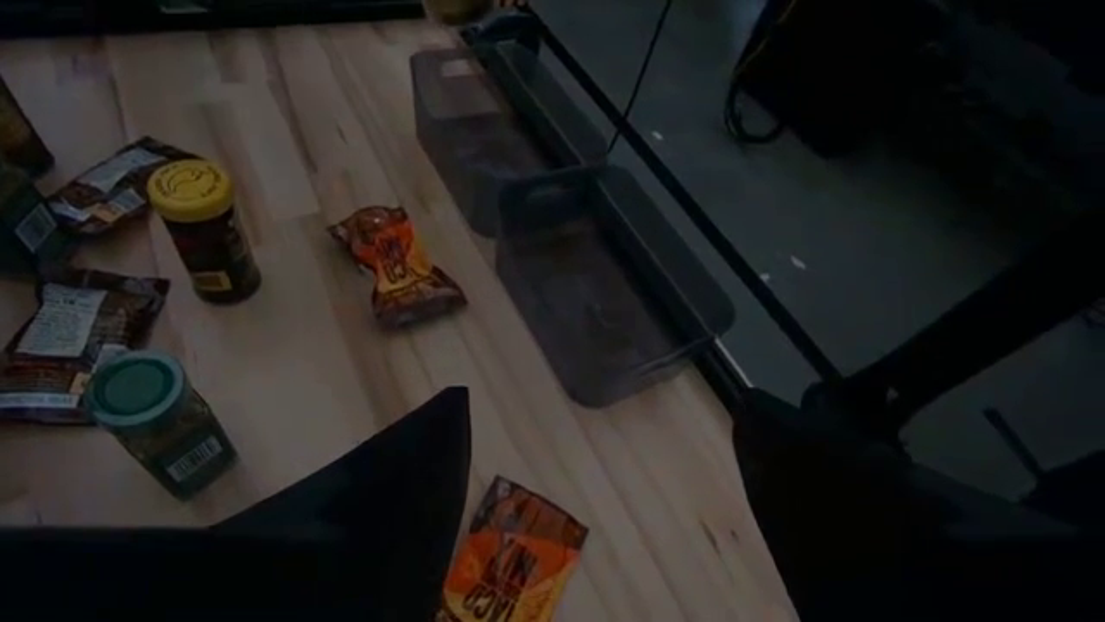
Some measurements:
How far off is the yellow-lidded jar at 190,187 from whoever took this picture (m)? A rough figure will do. ~0.37 metres
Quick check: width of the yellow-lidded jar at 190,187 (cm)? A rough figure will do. ~4 centimetres
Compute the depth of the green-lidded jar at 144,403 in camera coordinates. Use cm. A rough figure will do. ~28 centimetres
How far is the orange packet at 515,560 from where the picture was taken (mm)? ~371 millimetres
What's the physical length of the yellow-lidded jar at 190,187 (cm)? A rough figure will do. ~11 centimetres
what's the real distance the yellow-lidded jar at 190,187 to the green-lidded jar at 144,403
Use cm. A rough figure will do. ~16 centimetres
